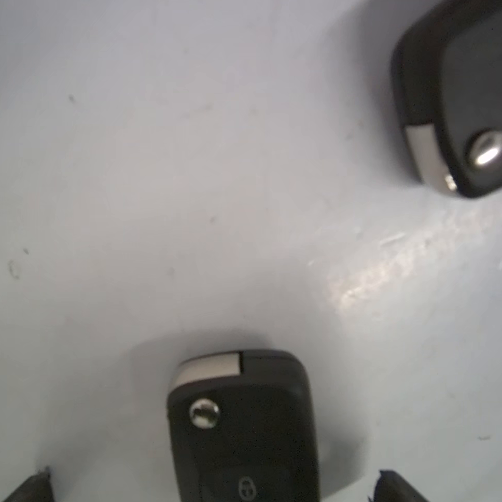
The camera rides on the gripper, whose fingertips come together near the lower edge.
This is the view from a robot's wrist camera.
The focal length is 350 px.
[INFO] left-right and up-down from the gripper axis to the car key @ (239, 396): right by 0.7cm; up by 3.6cm
